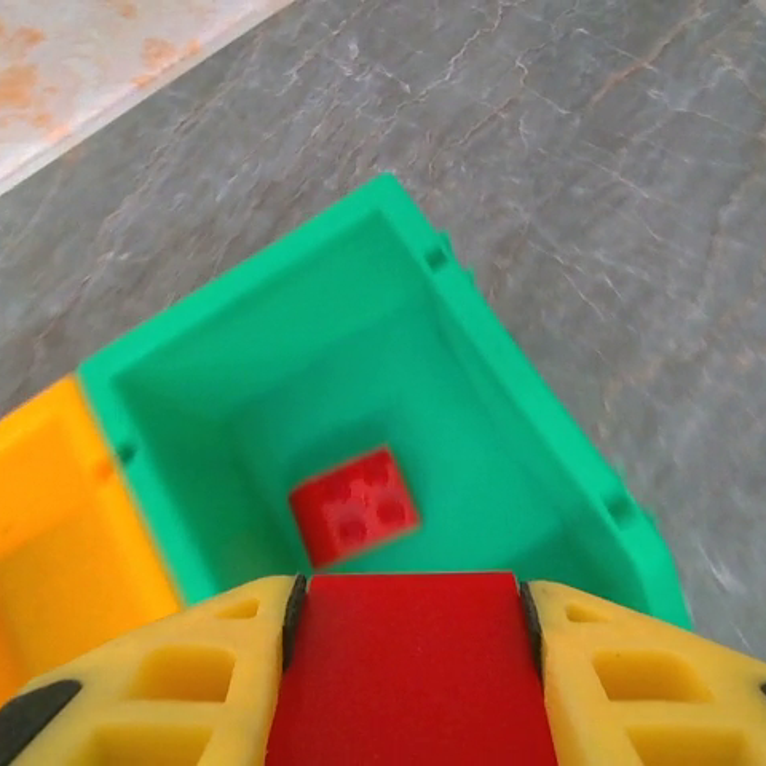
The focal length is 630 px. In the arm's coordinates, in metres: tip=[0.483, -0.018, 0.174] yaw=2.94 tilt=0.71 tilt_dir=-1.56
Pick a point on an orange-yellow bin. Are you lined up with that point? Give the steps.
Orange-yellow bin: pixel (29, 559)
Going straight down, the gripper lands at: (419, 612)
Gap right in the picture ≈ -0.196 m
Gap up in the picture ≈ 0.000 m
Picture right, in the arm's axes = (cos(yaw), sin(yaw)) = (cos(2.94), sin(2.94)) = (-0.980, 0.200)
Picture up, in the arm's axes = (-sin(yaw), cos(yaw)) = (-0.200, -0.980)
Move = gap right × picture right + gap up × picture up = -0.196 × (-0.980, 0.200) + 0.000 × (-0.200, -0.980) = (0.192, -0.039) m
Goal = tip + move = (0.483, -0.018) + (0.192, -0.039) = (0.675, -0.057) m
Length of the move = √(0.192² + (-0.039)²) = 0.196 m
Lined up (within 0.02 m)? 0.196 ≥ 0.02, so no
